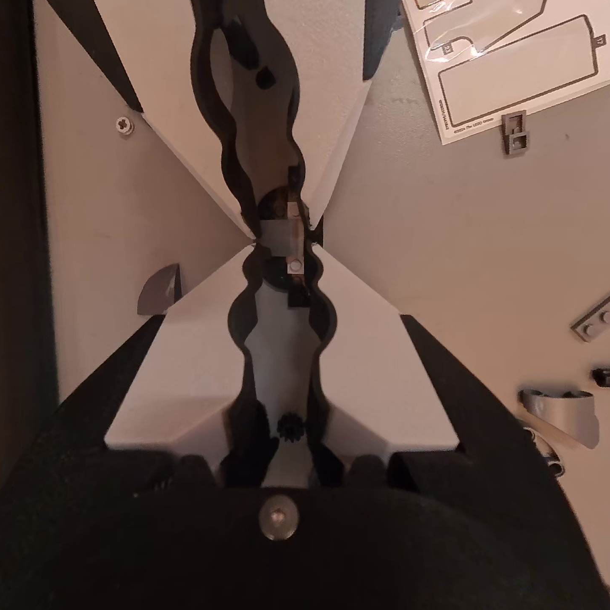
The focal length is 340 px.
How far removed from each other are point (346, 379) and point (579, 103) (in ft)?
0.513

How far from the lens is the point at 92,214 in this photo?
0.165 m

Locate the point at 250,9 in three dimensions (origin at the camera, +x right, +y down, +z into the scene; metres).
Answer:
(-0.026, -0.136, 0.145)

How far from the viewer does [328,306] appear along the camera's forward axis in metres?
0.099

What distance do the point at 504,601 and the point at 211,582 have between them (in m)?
0.036

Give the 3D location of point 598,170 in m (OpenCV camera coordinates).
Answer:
(0.120, -0.056, 0.145)

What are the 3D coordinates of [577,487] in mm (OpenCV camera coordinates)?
(117, 78, 164)

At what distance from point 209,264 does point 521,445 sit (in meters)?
0.138

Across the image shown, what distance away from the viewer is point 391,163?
15.1 centimetres

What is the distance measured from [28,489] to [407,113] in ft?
0.566

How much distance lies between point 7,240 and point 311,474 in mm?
186

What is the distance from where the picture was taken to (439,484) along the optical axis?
6.1 centimetres

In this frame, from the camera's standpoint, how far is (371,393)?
0.247ft

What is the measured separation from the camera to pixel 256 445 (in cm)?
17.3

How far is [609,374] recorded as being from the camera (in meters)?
0.149

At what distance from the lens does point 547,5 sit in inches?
5.32

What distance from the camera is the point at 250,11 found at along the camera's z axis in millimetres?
145
